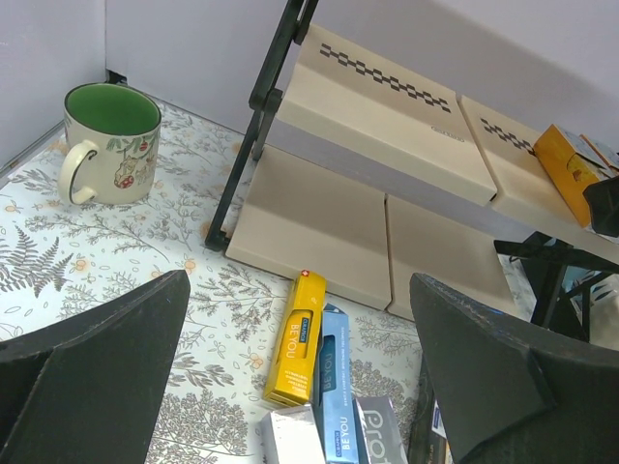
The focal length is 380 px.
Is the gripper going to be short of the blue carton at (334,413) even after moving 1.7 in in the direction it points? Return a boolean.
False
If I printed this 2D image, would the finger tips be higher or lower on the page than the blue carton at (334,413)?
Higher.
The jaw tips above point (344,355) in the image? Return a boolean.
True.
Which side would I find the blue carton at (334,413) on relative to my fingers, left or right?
Right.
